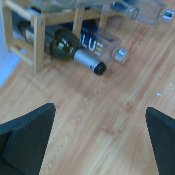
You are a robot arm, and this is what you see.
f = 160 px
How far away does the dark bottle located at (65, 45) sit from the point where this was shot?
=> approximately 342 millimeters
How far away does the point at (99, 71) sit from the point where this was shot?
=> approximately 312 millimeters
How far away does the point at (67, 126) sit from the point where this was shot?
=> approximately 471 millimeters
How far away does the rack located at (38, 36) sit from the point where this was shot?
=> approximately 313 millimeters
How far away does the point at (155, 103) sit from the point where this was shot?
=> approximately 405 millimeters
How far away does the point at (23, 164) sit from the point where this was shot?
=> approximately 96 millimeters
